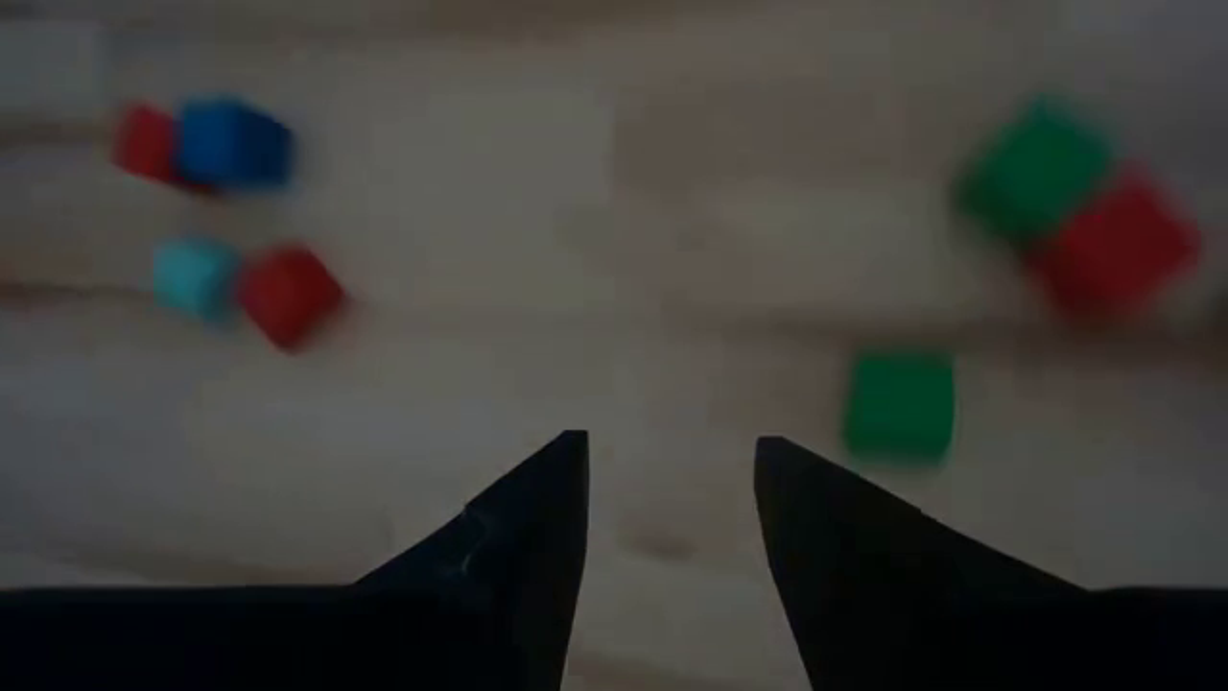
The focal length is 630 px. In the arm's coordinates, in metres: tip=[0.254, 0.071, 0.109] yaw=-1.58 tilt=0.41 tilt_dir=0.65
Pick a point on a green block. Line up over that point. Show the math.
Green block: pixel (898, 402)
Going straight down, the gripper lands at: (735, 386)
Offset right in the picture: about 0.054 m
Offset up in the picture: about -0.002 m
Picture right, in the arm's axes = (cos(yaw), sin(yaw)) = (cos(-1.58), sin(-1.58)) = (-0.009, -1.000)
Picture up, in the arm's axes = (-sin(yaw), cos(yaw)) = (1.000, -0.009)
Move = offset right * picture right + offset up * picture up = 0.054 * (-0.009, -1.000) + (-0.002) * (1.000, -0.009) = (-0.002, -0.054) m
New position = tip + move = (0.254, 0.071) + (-0.002, -0.054) = (0.252, 0.017) m
Length of the move = sqrt((-0.002)^2 + (-0.054)^2) = 0.054 m
Already lined up (within 0.02 m)? 0.054 >= 0.02, so no
